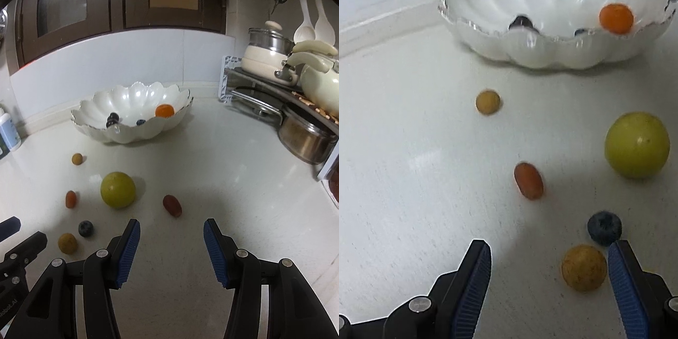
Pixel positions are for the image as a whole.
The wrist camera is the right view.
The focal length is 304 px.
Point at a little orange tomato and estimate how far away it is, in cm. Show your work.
Location: (529, 181)
Endpoints: (520, 162), (538, 199)
Size in the image = sqrt((538 - 520)**2 + (199 - 162)**2) = 41 px
Actual size ~ 2.9 cm
Distance = focal length * actual size / size in the image = 304 * 2.9 / 41 = 21.5 cm
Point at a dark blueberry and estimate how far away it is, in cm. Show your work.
Location: (604, 229)
Endpoints: (590, 237), (619, 218)
Size in the image = sqrt((619 - 590)**2 + (237 - 218)**2) = 35 px
Actual size ~ 2.2 cm
Distance = focal length * actual size / size in the image = 304 * 2.2 / 35 = 19.1 cm
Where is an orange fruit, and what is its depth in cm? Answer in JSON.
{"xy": [617, 19], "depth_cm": 34.0}
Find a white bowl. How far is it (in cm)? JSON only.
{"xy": [553, 51], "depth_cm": 25.6}
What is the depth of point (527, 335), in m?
0.152
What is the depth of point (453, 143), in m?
0.245
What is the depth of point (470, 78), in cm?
30.7
